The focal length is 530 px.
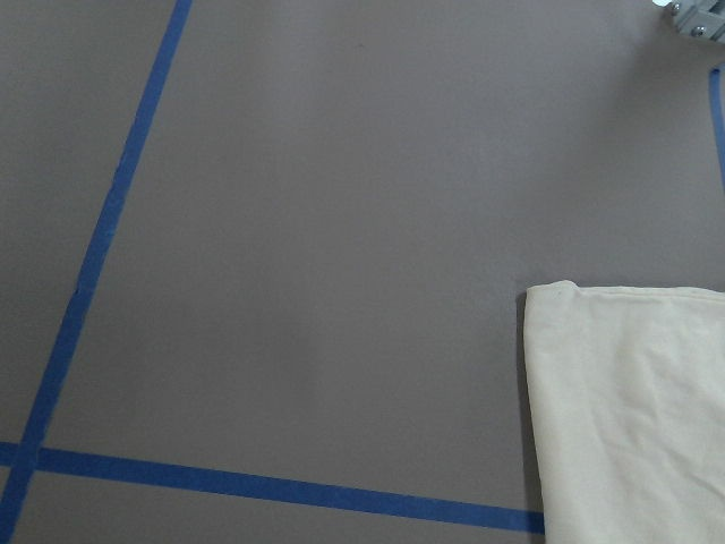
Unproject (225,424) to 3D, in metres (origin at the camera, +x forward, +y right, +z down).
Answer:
(0.255, -0.066, 0.072)

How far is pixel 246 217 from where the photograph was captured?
0.973 ft

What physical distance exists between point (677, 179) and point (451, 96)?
170mm

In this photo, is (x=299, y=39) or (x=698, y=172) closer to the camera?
(x=299, y=39)

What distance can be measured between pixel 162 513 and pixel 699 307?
0.327m

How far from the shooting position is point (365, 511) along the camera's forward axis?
25.2 cm

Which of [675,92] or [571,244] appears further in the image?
[675,92]

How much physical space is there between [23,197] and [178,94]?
0.104 m

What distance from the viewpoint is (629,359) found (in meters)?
0.307

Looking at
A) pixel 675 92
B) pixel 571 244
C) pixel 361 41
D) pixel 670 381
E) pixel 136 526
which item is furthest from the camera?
pixel 675 92

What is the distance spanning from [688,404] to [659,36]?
29.5cm

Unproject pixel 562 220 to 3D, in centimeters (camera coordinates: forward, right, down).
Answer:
(33.7, 12.7, -3.5)

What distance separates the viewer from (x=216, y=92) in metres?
0.323

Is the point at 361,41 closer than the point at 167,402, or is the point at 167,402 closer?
the point at 167,402

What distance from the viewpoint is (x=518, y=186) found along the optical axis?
340mm

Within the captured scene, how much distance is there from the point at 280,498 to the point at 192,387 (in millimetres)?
68

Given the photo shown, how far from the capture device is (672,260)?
0.343 metres

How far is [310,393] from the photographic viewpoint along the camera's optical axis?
0.268 metres

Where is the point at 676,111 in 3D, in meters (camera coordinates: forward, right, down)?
(0.393, 0.235, -0.122)

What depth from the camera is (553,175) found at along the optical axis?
349 mm

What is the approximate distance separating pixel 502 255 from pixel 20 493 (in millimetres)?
273

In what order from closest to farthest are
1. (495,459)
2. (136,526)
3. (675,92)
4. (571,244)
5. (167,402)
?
1. (136,526)
2. (167,402)
3. (495,459)
4. (571,244)
5. (675,92)

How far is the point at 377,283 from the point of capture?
0.297 m
